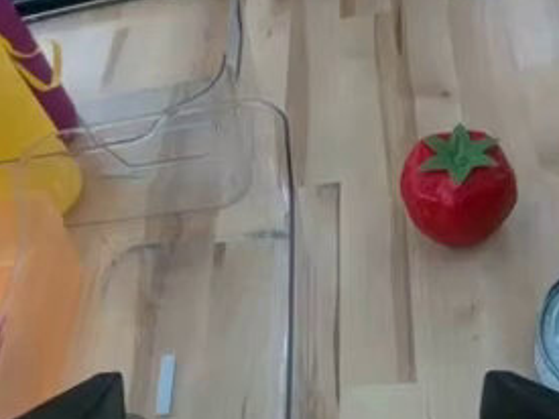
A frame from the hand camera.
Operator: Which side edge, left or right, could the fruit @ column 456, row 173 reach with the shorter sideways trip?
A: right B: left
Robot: A
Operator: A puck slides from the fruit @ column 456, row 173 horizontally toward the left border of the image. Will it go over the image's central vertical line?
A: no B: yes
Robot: B
